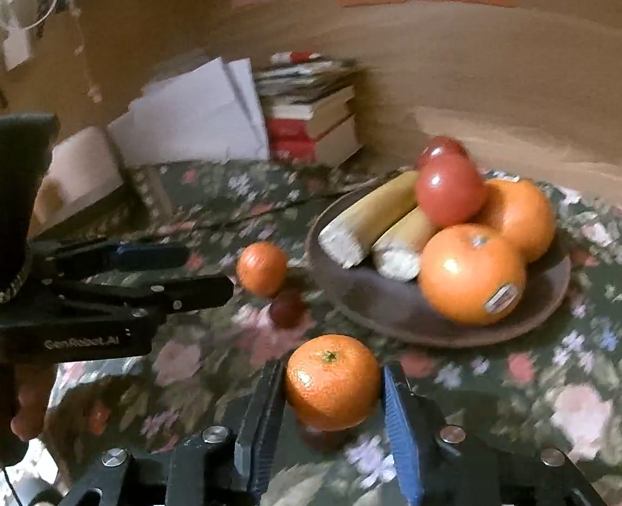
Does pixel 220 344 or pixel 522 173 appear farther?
pixel 522 173

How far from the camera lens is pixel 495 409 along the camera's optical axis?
0.455 ft

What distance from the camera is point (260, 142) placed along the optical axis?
0.387 meters

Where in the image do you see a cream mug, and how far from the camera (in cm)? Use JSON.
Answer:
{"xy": [77, 178], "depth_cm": 32.6}

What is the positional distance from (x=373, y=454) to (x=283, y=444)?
4.4cm

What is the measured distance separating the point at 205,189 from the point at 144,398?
264 mm

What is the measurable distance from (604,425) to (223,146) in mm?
449

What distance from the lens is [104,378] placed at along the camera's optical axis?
0.187 meters

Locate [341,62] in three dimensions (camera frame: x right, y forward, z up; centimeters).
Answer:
(3.3, 36.0, 22.9)

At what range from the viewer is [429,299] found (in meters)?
0.181

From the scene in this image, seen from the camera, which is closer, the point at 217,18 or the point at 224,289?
the point at 224,289

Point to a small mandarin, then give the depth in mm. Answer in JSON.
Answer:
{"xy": [333, 381], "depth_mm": 99}

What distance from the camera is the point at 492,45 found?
271 mm

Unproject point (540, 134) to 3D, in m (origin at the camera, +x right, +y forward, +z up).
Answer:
(0.247, 0.293, 0.139)

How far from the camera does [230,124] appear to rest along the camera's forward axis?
1.244 feet

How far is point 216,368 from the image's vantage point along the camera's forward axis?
191mm

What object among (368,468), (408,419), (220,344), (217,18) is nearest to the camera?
(408,419)

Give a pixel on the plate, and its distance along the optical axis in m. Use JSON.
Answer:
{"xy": [378, 304], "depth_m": 0.205}

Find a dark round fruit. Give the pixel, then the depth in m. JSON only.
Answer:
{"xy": [287, 310], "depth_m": 0.215}

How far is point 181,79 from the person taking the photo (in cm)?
36.0

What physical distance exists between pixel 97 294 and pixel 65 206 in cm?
28.0
